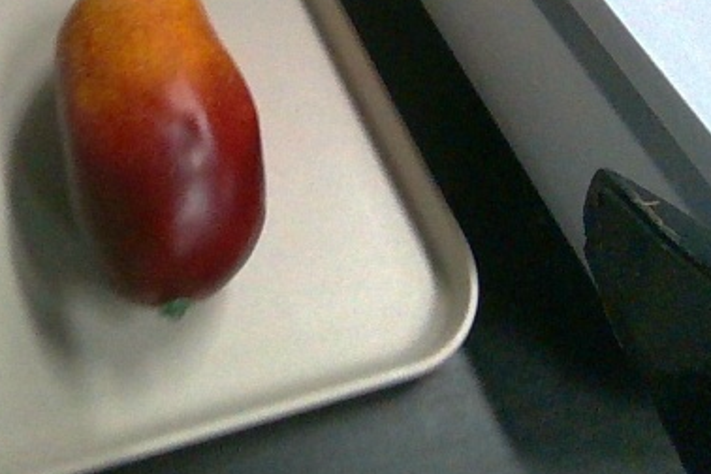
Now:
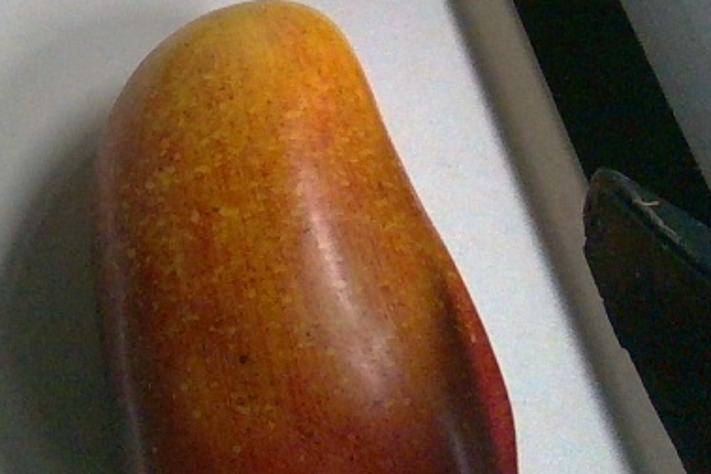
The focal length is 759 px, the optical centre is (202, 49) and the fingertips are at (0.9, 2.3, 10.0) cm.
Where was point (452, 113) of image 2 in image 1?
[294, 41]
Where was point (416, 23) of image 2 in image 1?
out of view
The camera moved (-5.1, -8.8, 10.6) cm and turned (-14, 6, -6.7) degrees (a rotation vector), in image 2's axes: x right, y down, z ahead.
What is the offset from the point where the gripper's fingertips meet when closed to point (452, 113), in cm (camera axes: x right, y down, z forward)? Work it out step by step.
Match in image 1: (294, 41)
Lens distortion: small
Without the rotation = (294, 41) rotated by (14, -6, 6.7) degrees = (227, -141)
Shift in y = -141 - 113 = -254 px
Pixels from centre = -141 - 49 = -190 px
Depth = (focal length * move down - pixels from centre * move ahead) / shift = (759 * (-8.8) - (-190) * 10.6) / (-254) = (-6679.2 - (-2014)) / (-254) = -4665.2 / (-254) = 18.4 cm
Right of the camera = (x - centre x) * depth / focal length = (452 - 202) * 18.4 / 759 = 6.1 cm
Down from the camera = (y - centre y) * depth / focal length = (113 - 49) * 18.4 / 759 = 1.6 cm
From the fingertips = (right, down, depth) - fingertips = (6.1, 1.6, 18.4) - (0.9, 2.3, 10.0) = (5.2, -0.7, 8.4) cm
Is that point where the fingertips would close? no
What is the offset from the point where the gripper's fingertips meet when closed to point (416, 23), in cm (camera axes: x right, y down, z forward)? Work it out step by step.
Match in image 1: out of view, so can't triangulate
Estimated depth: about 19.0 cm
Right of the camera = (x - centre x) * depth / focal length = (416 - 202) * 19.0 / 759 = 5.4 cm
Down from the camera = (y - centre y) * depth / focal length = (23 - 49) * 19.0 / 759 = -0.7 cm
From the fingertips = (right, down, depth) - fingertips = (5.4, -0.7, 19.0) - (0.9, 2.3, 10.0) = (4.5, -3.0, 9.0) cm
Is that point where the fingertips would close? no
